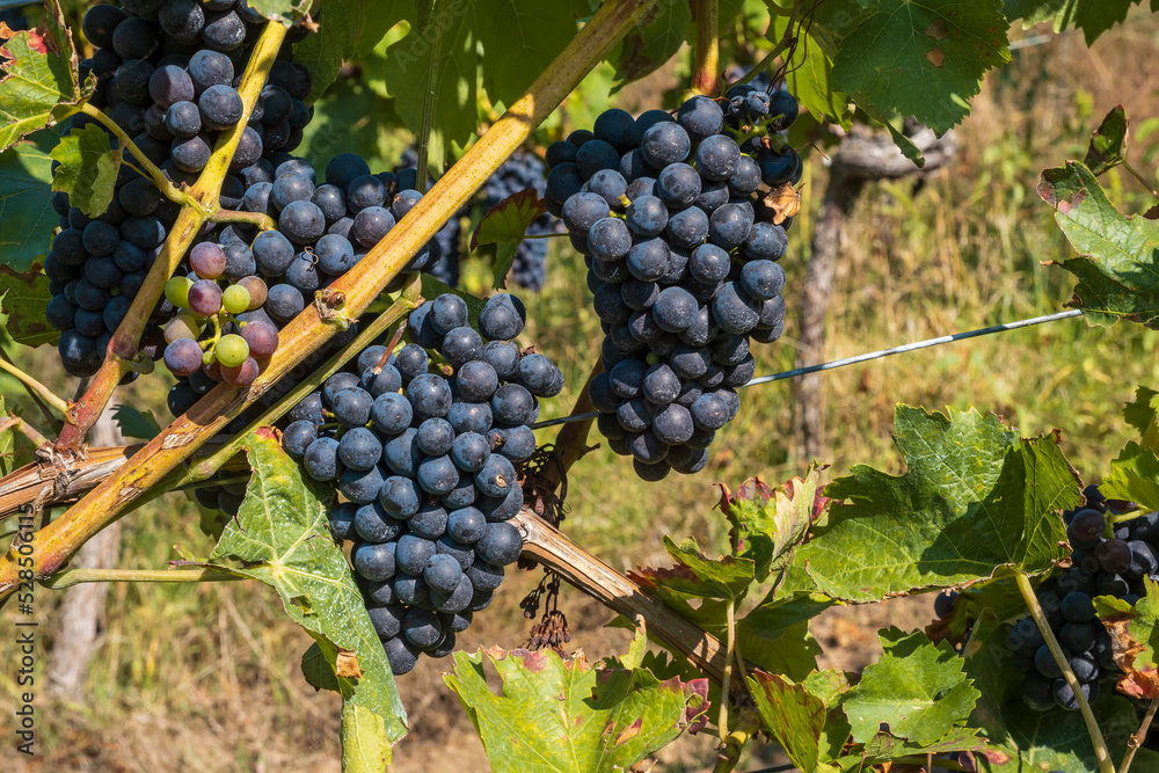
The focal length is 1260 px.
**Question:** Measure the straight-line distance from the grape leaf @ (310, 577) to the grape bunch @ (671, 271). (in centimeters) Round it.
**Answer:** 17 centimeters

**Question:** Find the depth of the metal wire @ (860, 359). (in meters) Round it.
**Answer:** 0.55 meters

